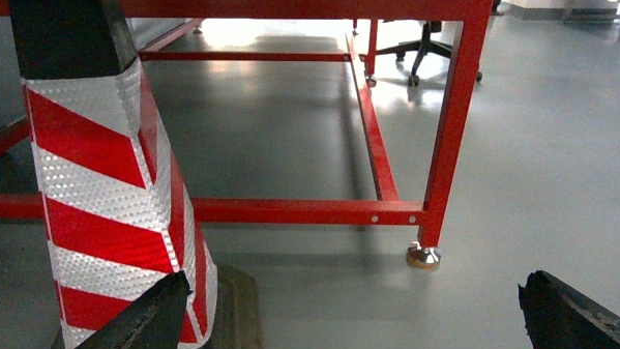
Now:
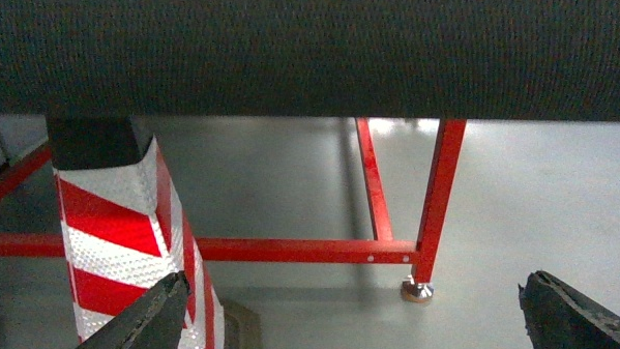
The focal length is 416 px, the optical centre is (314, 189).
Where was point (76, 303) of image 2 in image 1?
[50, 241]
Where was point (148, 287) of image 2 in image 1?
[130, 223]
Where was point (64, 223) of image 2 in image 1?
[35, 144]
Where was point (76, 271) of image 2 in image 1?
[49, 202]
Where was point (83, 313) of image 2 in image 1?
[58, 252]
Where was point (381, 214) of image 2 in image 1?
[385, 178]
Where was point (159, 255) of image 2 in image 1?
[143, 186]
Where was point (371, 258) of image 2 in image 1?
[374, 218]
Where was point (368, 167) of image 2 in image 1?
[371, 134]
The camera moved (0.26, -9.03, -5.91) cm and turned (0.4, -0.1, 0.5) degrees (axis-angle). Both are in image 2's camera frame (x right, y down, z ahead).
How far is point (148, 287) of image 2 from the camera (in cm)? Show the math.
Match in image 1: (130, 223)
Lens distortion: small
Without the rotation = (130, 223) rotated by (-0.4, 0.1, -0.5) degrees = (131, 227)
Shift in y = 227 − 287 = -60 px
Pixels from centre = 227 − 189 = 38 px
Depth = (focal length × move down − pixels from centre × move ahead) / shift = (416 × (-9.03) − 38 × (-5.91)) / (-60) = (-3756.48 − (-224.58)) / (-60) = -3531.9 / (-60) = 58.9 cm
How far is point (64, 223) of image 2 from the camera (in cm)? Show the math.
Match in image 1: (35, 144)
Lens distortion: small
Without the rotation = (35, 144) rotated by (-0.4, 0.1, -0.5) degrees = (36, 149)
Shift in y = 149 − 223 = -74 px
Pixels from centre = 149 − 189 = -40 px
Depth = (focal length × move down − pixels from centre × move ahead) / shift = (416 × (-9.03) − (-40) × (-5.91)) / (-74) = (-3756.48 − 236.4) / (-74) = -3992.88 / (-74) = 54.0 cm
